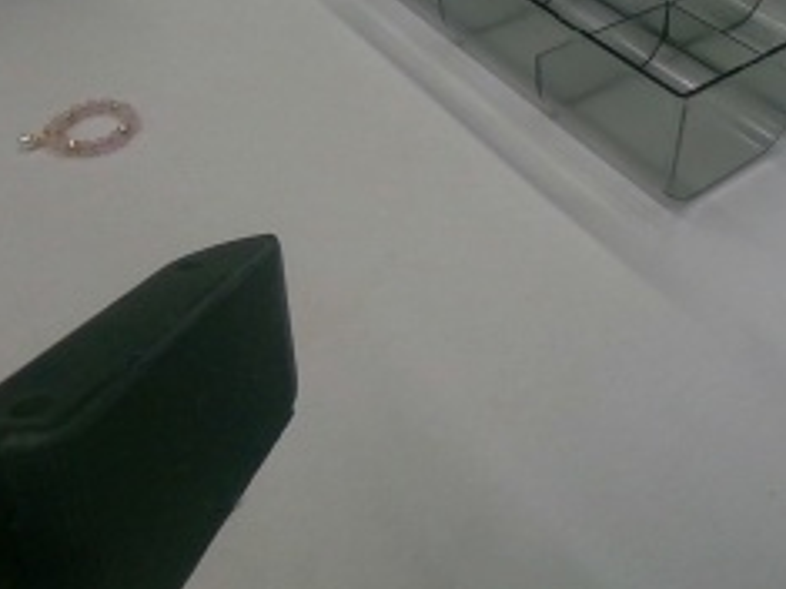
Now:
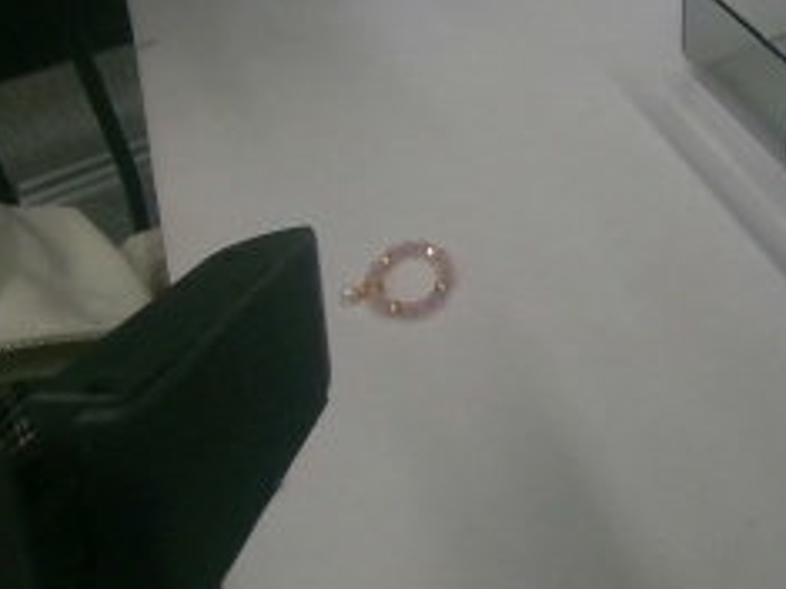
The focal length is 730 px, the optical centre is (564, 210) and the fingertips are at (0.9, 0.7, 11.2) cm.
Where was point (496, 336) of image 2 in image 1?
[174, 160]
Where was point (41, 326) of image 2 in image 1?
out of view
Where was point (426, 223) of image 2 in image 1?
[114, 89]
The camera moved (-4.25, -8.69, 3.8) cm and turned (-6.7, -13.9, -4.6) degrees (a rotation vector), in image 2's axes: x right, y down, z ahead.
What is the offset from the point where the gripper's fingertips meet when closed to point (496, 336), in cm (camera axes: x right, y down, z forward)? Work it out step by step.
Same point in image 1: (174, 160)
Lens distortion: small
With the camera's turn undone = (174, 160) rotated by (6.7, 13.9, 4.6) degrees = (383, 59)
Parallax in y = 59 - 336 = -277 px
Pixels from centre = 59 - 210 = -151 px
Depth = (focal length * move down - pixels from centre * move ahead) / parallax = (730 * (-8.69) - (-151) * 3.8) / (-277) = (-6343.7 - (-573.8)) / (-277) = -5769.9 / (-277) = 20.8 cm
Right of the camera = (x - centre x) * depth / focal length = (496 - 564) * 20.8 / 730 = -1.9 cm
Down from the camera = (y - centre y) * depth / focal length = (336 - 210) * 20.8 / 730 = 3.6 cm
From the fingertips = (right, down, depth) - fingertips = (-1.9, 3.6, 20.8) - (0.9, 0.7, 11.2) = (-2.8, 2.9, 9.6) cm
Between the fingers? no
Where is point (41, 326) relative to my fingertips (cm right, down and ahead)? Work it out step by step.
Same point in image 1: out of view, so can't triangulate
Estimated depth ~ 20.8 cm
Right of the camera ~ -15.1 cm
Down from the camera ~ 3.3 cm
From the fingertips = (right, down, depth) - fingertips = (-15.1, 3.3, 20.8) - (0.9, 0.7, 11.2) = (-16.0, 2.6, 9.6) cm
Between the fingers? no
